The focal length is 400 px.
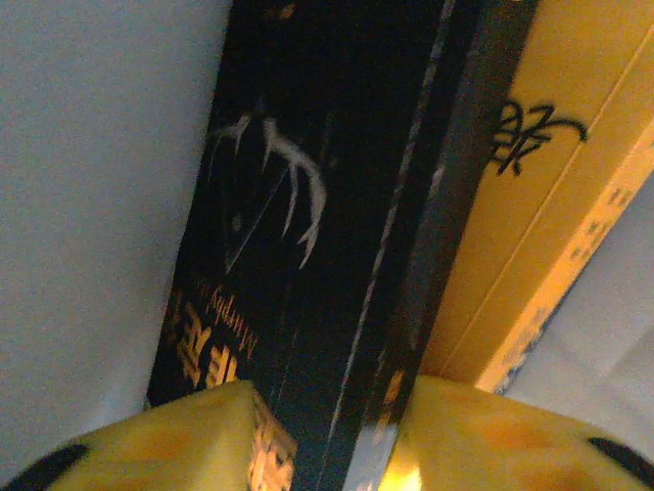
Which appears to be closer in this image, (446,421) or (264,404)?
(446,421)

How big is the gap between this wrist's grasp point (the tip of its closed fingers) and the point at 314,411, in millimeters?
15

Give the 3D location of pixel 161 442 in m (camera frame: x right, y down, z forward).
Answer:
(-0.029, 0.034, 0.068)

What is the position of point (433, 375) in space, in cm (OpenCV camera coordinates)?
(2.3, 3.0, 9.0)

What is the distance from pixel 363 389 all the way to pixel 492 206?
0.043 meters

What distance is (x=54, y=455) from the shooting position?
2.38 inches

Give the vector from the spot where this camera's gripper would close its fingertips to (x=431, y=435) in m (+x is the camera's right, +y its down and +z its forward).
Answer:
(0.018, 0.000, -0.020)

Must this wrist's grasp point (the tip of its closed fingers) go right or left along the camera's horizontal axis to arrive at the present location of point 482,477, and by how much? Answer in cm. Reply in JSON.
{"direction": "right", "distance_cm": 2.0}

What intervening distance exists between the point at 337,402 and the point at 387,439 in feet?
0.048

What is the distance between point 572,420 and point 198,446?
0.206ft

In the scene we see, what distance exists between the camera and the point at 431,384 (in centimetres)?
8.5

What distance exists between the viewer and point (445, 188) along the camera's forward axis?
0.064 meters

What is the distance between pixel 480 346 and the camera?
0.082 meters

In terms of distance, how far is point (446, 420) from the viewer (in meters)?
0.070

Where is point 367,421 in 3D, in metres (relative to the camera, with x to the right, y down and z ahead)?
(0.007, 0.032, 0.072)

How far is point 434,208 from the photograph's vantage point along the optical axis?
0.064 m

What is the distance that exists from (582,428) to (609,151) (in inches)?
1.80

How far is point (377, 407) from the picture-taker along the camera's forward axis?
0.239 feet

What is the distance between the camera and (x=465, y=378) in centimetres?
8.5

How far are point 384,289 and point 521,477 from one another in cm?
3.4

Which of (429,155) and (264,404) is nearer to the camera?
(429,155)

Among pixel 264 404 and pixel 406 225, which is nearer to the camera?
pixel 406 225

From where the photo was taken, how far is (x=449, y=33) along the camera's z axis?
0.196ft
